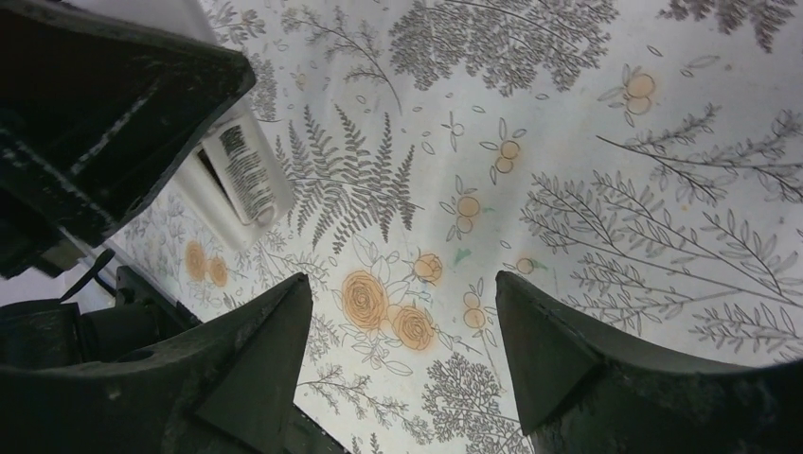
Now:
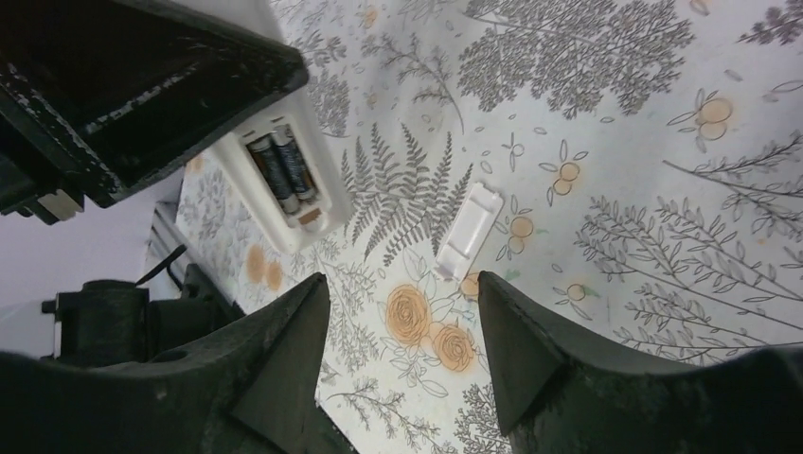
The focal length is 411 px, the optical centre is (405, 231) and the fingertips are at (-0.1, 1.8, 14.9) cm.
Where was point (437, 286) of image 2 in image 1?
[390, 270]
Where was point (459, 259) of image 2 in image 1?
[410, 242]
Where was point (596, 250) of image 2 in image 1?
[540, 224]
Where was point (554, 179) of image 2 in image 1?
[495, 157]
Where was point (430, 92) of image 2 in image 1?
[362, 70]
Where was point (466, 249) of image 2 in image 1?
[415, 231]
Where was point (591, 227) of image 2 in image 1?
[534, 203]
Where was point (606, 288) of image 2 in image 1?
[552, 260]
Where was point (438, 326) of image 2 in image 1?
[396, 309]
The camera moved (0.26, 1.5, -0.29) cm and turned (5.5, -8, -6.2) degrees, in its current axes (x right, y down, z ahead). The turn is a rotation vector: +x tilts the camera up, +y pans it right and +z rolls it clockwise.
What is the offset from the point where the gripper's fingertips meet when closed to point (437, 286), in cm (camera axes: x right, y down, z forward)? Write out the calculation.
Same point in image 1: (390, 270)
Lens distortion: small
With the camera's turn undone = (390, 270) rotated by (-5.5, 8, 6.2) degrees = (441, 312)
Parallax in y = 312 − 286 = 26 px
Pixels from centre = 312 − 231 = 81 px
Depth = (focal length × move down − pixels from centre × move ahead) ÷ parallax = (411 × 1.5 − 81 × (-0.29)) ÷ 26 = (616.5 − (-23.49)) ÷ 26 = 639.99 ÷ 26 = 24.6 cm
Right of the camera = (x − centre x) × depth ÷ focal length = (437 − 405) × 24.6 ÷ 411 = 1.9 cm
Down from the camera = (y − centre y) × depth ÷ focal length = (286 − 231) × 24.6 ÷ 411 = 3.3 cm
Offset = (right, down, depth) − fingertips = (1.9, 3.3, 24.6) − (-0.1, 1.8, 14.9) = (2.0, 1.5, 9.7) cm
Is that point where the fingertips would close? no
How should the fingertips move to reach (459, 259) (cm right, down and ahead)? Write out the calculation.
Same point in image 1: (410, 242)
Lens distortion: small
With the camera's turn undone = (410, 242) rotated by (-5.5, 8, 6.2) degrees = (465, 286)
Parallax in y = 286 − 259 = 27 px
Pixels from centre = 286 − 231 = 55 px
Depth = (focal length × move down − pixels from centre × move ahead) ÷ parallax = (411 × 1.5 − 55 × (-0.29)) ÷ 27 = (616.5 − (-15.95)) ÷ 27 = 632.45 ÷ 27 = 23.4 cm
Right of the camera = (x − centre x) × depth ÷ focal length = (459 − 405) × 23.4 ÷ 411 = 3.1 cm
Down from the camera = (y − centre y) × depth ÷ focal length = (259 − 231) × 23.4 ÷ 411 = 1.6 cm
Offset = (right, down, depth) − fingertips = (3.1, 1.6, 23.4) − (-0.1, 1.8, 14.9) = (3.2, -0.2, 8.5) cm
Is that point where the fingertips would close? no
